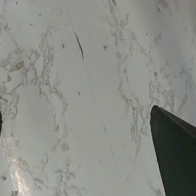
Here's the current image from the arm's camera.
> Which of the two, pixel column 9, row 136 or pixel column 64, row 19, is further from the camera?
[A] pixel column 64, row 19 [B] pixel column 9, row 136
A
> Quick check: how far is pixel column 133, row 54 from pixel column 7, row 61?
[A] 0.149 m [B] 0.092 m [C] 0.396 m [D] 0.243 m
D
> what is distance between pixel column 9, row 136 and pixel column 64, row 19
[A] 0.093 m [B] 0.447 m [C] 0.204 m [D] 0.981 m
C
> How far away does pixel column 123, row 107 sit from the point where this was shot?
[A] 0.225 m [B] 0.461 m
B
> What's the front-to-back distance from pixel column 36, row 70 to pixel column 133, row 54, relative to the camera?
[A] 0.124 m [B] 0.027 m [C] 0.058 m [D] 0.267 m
A
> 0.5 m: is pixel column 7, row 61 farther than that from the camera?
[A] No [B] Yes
A
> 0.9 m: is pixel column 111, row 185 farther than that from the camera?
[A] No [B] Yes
A
